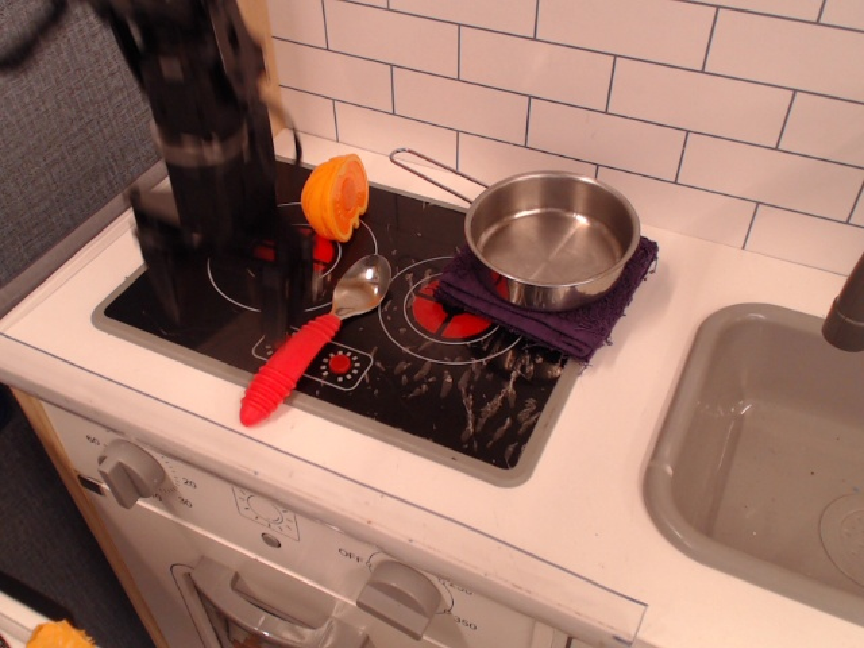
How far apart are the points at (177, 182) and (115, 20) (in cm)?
7.4
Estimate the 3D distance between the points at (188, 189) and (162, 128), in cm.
3.1
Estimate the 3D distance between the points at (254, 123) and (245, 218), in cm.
4.4
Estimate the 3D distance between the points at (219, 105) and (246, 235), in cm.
6.2
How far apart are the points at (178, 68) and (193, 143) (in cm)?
3.4
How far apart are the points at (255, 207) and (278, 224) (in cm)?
1.8
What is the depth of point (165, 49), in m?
0.33
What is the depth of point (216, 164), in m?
0.35
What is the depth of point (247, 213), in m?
0.38
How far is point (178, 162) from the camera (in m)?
0.34
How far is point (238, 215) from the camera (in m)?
0.37
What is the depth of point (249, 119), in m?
0.36
